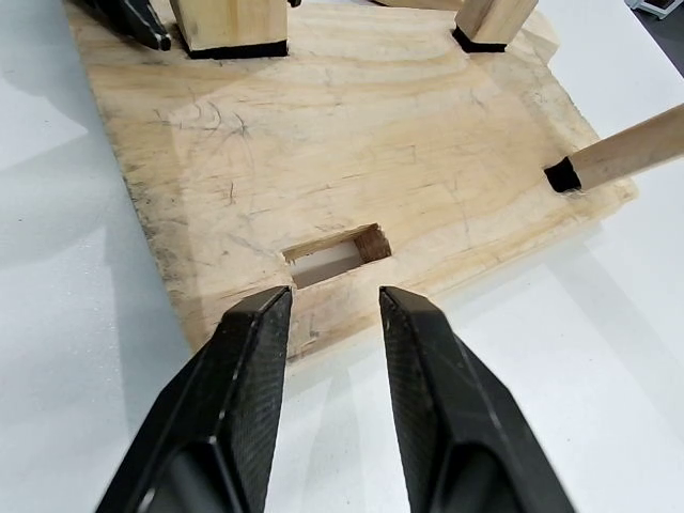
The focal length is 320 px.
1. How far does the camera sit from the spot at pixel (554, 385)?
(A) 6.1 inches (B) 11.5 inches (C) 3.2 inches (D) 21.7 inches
(A) 6.1 inches
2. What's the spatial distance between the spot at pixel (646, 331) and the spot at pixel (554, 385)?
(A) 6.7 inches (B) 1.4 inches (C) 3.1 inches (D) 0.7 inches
(C) 3.1 inches
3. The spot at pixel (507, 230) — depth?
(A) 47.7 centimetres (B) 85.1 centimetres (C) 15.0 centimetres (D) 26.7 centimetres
(C) 15.0 centimetres
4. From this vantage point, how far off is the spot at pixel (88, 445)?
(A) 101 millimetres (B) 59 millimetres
(A) 101 millimetres
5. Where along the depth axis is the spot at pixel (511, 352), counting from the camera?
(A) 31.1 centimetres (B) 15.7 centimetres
(B) 15.7 centimetres
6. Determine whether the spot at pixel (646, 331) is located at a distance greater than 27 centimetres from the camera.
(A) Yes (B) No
(B) No
